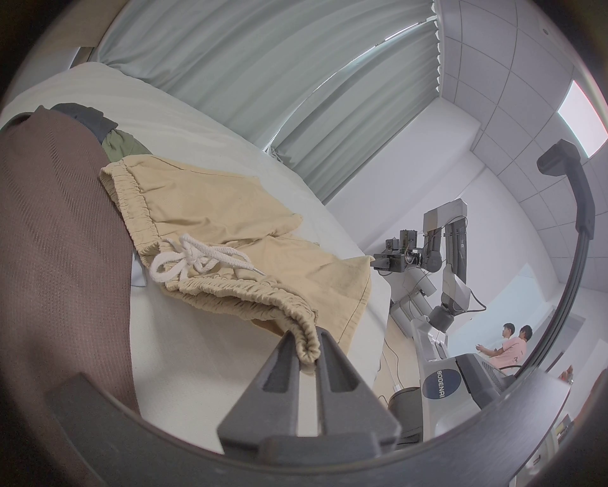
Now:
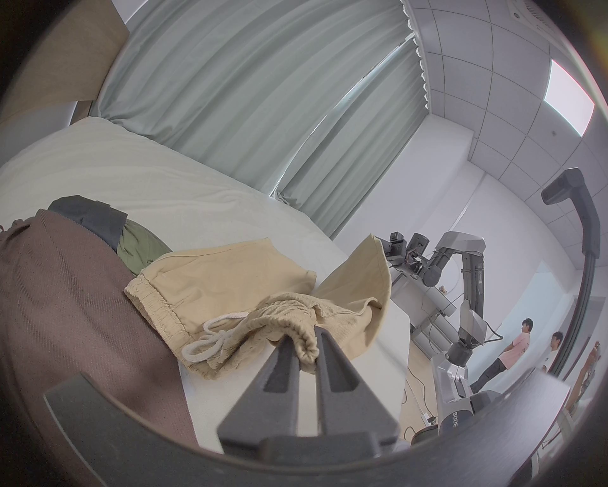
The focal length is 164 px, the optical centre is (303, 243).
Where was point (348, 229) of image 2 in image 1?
[340, 197]
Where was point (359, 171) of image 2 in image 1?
[359, 138]
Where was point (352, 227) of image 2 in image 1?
[344, 196]
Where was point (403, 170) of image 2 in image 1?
[404, 146]
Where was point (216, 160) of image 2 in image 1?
[211, 107]
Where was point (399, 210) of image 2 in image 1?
[393, 185]
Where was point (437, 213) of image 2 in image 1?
[431, 196]
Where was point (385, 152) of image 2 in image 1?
[388, 125]
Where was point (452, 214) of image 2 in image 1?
[445, 199]
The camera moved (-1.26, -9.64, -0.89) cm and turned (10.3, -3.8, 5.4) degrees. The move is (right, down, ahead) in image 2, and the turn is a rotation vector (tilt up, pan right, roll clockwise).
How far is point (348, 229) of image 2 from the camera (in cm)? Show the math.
Same point in image 1: (340, 197)
Lens distortion: small
With the camera's turn undone = (340, 197) rotated by (-10.3, 3.8, -5.4) degrees = (347, 223)
Disparity in y = 223 − 229 = -6 px, too small to triangulate
Estimated depth ≈ 238.7 cm
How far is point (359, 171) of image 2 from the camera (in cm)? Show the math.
Same point in image 1: (359, 138)
Lens distortion: too large to triangulate
Estimated depth ≈ 184.1 cm
